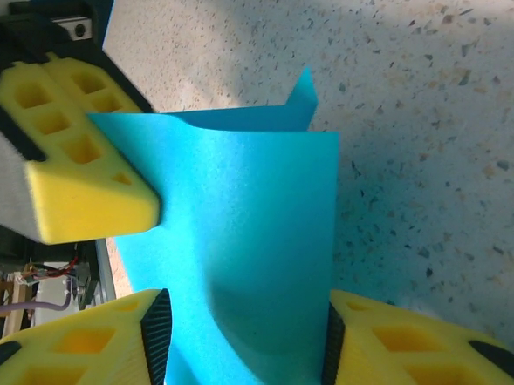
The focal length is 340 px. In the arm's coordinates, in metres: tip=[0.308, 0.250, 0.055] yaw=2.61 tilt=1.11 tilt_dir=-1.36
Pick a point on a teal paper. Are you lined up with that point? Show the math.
Teal paper: pixel (239, 247)
Going straight down, the gripper lands at: (241, 306)
Offset right in the image ≈ 0.011 m
Offset up in the image ≈ 0.016 m
Image right, in the arm's axes = (cos(yaw), sin(yaw)) = (cos(2.61), sin(2.61)) = (-0.862, 0.507)
Image up, in the arm's axes = (-sin(yaw), cos(yaw)) = (-0.507, -0.862)
Move = offset right × image right + offset up × image up = 0.011 × (-0.862, 0.507) + 0.016 × (-0.507, -0.862) = (-0.018, -0.008) m
Target = tip + move = (0.308, 0.250) + (-0.018, -0.008) = (0.290, 0.242) m
Distance to move = √((-0.018)² + (-0.008)²) = 0.01970 m
Lined up (within 0.02 m)? 0.01970 < 0.02, so yes
